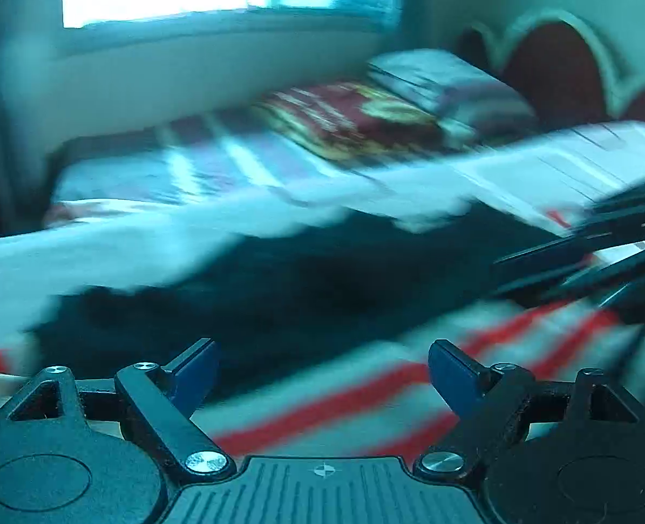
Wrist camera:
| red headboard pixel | (563,65) |
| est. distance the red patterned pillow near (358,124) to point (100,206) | 0.79 meters |
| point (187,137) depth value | 1.41 meters |
